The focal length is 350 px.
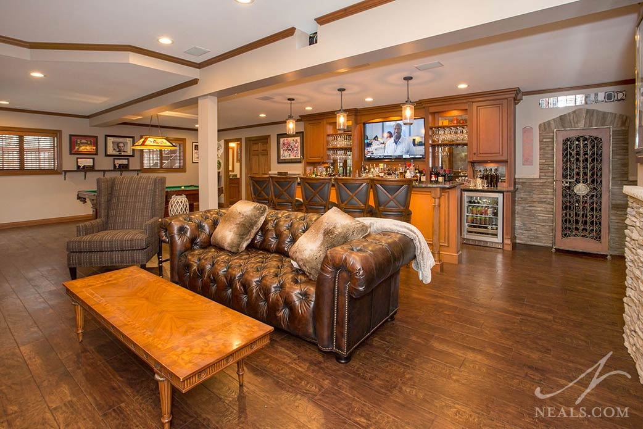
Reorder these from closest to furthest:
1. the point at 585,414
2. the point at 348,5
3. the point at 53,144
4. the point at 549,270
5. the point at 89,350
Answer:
the point at 585,414, the point at 89,350, the point at 348,5, the point at 549,270, the point at 53,144

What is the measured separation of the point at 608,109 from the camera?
17.2ft

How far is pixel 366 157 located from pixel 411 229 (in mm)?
5274

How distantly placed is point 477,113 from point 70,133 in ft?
29.6

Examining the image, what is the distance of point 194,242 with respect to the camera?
3.30 m

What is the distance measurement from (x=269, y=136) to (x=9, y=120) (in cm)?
576

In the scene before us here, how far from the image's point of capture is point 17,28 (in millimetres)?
3623

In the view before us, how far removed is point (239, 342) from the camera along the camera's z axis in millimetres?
1688

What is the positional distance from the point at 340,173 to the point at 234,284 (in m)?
5.64

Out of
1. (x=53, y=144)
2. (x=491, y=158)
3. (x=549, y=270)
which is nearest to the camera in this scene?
(x=549, y=270)

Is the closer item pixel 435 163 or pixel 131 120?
pixel 435 163

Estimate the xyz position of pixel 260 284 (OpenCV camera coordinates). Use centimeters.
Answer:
(-44, 51, 253)

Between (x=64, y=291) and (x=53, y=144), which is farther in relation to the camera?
(x=53, y=144)

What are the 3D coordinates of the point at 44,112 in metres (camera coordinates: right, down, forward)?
(-6.27, -2.31, 7.95)

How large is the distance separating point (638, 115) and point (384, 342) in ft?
7.81

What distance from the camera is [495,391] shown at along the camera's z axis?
1.97 m

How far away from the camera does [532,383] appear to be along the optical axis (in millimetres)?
2045

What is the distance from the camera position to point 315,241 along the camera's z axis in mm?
2516

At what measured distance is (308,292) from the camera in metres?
2.31

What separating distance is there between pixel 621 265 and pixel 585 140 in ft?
6.47

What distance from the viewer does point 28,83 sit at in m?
5.36

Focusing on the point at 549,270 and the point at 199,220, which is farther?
the point at 549,270

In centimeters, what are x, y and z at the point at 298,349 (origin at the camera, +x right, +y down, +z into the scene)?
(-16, 93, 243)
